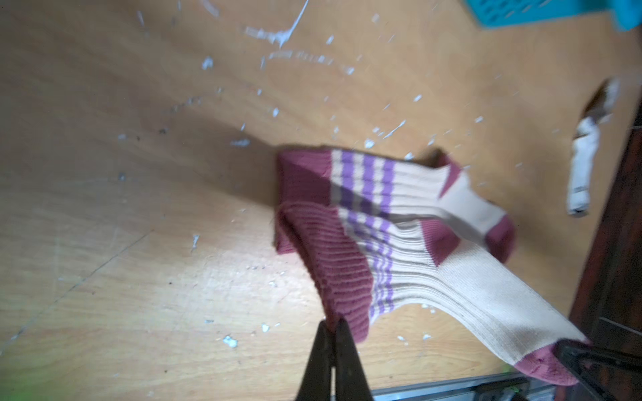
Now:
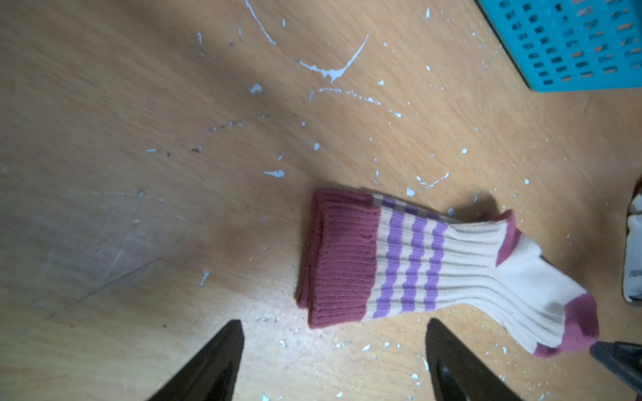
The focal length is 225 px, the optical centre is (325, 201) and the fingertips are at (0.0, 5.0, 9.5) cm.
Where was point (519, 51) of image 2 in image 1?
out of view
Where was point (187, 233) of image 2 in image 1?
[171, 206]
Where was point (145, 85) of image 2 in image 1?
[99, 74]
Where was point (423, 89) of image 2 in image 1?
[373, 41]
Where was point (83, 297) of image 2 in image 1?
[96, 269]
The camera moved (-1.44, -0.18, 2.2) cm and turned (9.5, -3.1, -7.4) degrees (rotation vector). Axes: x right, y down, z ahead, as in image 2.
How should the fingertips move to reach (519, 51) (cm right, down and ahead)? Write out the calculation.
In image 1: out of view, so can't triangulate
Depth by eye ~ 19.8 cm
Right of the camera ~ 17.1 cm
Down from the camera ~ -12.4 cm
Offset = (right, down, depth) - fingertips = (17.1, -12.4, 19.8) - (0.0, 5.0, 9.5) = (17.1, -17.4, 10.3) cm
Would the fingertips close on that exact spot? no
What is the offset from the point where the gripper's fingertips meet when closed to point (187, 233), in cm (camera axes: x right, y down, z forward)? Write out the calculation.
In image 1: (171, 206)
Lens distortion: small
With the camera's turn undone = (171, 206) rotated by (-9.5, 3.1, 7.4) degrees = (185, 224)
Disparity in y = 224 - 233 = -9 px, too small to triangulate
Depth by eye ~ 12.0 cm
Right of the camera = (x - centre x) * depth / focal length = (187 - 325) * 12.0 / 225 = -7.4 cm
Down from the camera = (y - centre y) * depth / focal length = (233 - 201) * 12.0 / 225 = 1.7 cm
Offset = (right, down, depth) - fingertips = (-7.4, 1.7, 12.0) - (0.0, 5.0, 9.5) = (-7.4, -3.3, 2.5) cm
Would the fingertips close on that exact spot? no
